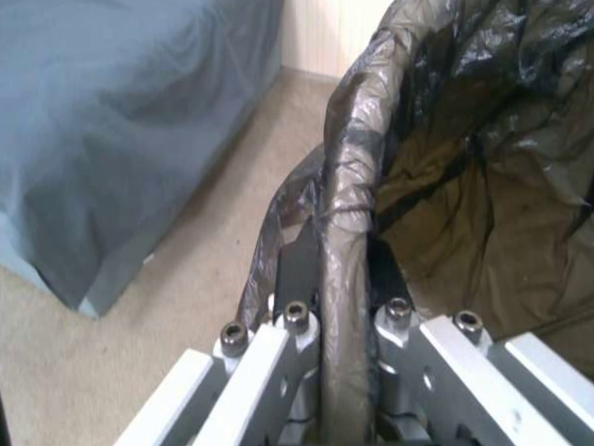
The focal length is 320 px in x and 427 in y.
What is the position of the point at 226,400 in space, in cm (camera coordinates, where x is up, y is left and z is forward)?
(-3.1, 1.6, 7.4)

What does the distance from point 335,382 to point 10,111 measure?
0.474 metres

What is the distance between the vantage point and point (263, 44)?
2.580ft

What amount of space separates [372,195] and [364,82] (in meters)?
0.039

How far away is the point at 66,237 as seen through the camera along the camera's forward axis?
0.421 m

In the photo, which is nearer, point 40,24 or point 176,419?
point 176,419

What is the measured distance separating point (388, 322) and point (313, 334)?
0.024 m

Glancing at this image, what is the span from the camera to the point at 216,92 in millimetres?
628

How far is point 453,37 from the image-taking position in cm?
15.8

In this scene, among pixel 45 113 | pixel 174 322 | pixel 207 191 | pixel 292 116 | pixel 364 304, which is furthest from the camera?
pixel 292 116

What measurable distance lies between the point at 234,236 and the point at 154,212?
0.187 meters

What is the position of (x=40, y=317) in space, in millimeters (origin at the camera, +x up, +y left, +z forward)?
(-134, 487, 603)

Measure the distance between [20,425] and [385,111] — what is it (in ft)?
2.187

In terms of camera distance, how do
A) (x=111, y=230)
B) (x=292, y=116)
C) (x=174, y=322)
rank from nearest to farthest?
(x=111, y=230)
(x=174, y=322)
(x=292, y=116)

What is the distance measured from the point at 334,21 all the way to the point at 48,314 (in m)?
0.870

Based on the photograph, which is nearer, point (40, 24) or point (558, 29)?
point (558, 29)

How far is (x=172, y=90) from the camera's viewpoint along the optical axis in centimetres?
52.3

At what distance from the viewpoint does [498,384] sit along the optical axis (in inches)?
2.72

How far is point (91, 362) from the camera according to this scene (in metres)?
0.554

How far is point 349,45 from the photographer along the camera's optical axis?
94.2 cm

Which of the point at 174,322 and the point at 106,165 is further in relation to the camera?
the point at 174,322

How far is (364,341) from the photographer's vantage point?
0.316ft

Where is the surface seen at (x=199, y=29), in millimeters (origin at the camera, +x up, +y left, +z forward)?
(259, 174, 572)
